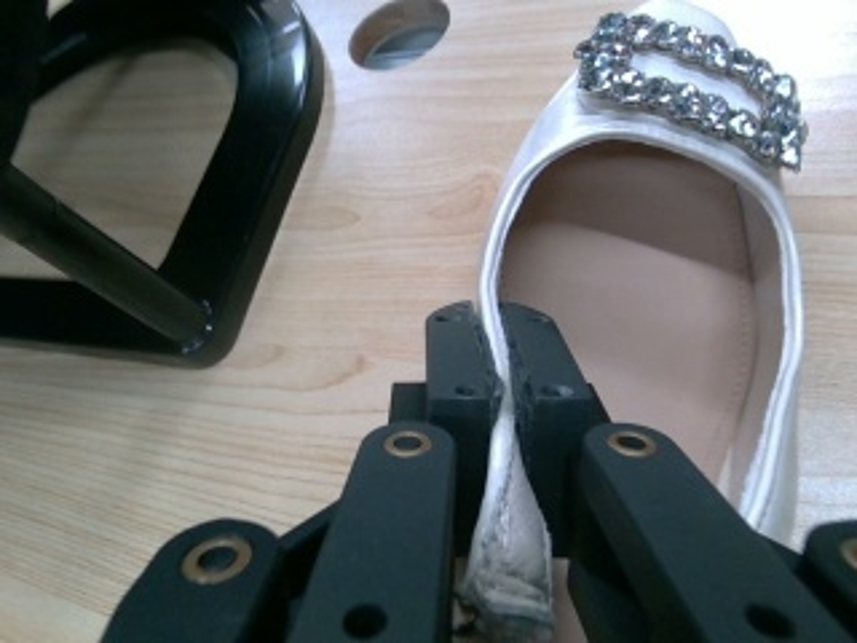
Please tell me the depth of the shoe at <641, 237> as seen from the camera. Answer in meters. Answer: about 0.163m
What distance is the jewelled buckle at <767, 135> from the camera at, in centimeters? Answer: about 11.7cm
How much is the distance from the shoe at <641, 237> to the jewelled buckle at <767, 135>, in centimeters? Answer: about 4.9cm
